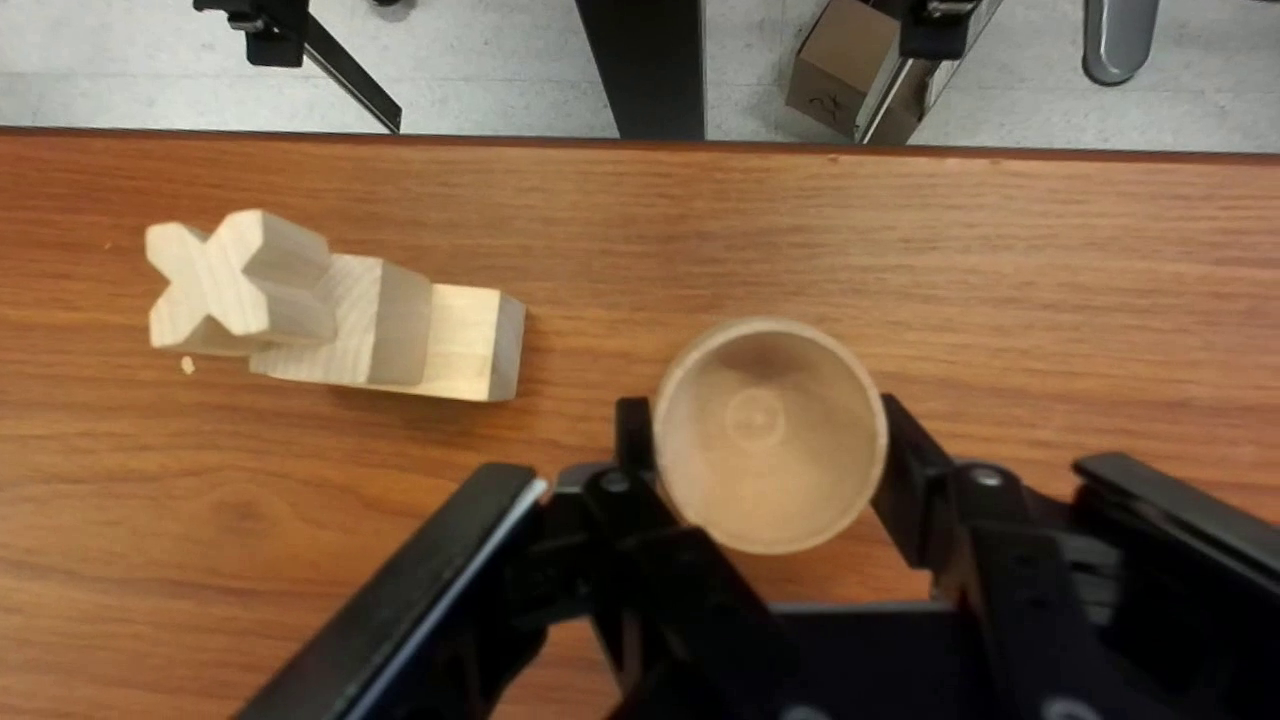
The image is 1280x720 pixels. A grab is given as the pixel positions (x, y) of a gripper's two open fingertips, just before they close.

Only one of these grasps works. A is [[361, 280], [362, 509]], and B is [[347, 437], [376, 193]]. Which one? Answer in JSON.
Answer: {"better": "B", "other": "finger_hits_object"}

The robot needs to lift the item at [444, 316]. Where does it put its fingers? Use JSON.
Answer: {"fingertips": [[320, 425], [326, 200]]}

